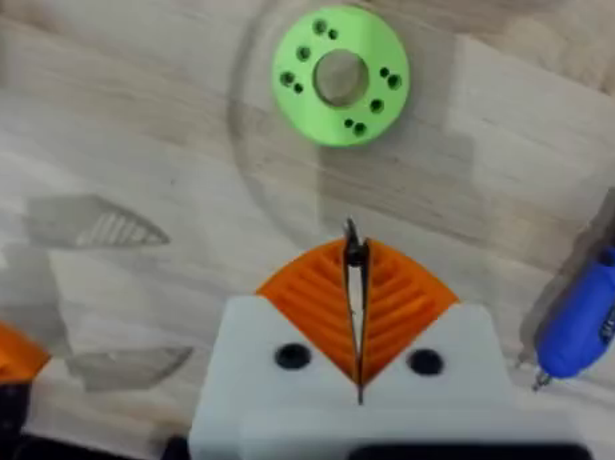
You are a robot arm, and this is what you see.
Q: Let me know the depth of the green disc at [339, 27]. Report lengths in centimetres. Return JSON.
A: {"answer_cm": 30.3}
Q: Does the green disc at [339, 27] surpass 10 cm in width? Return JSON.
A: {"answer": false}
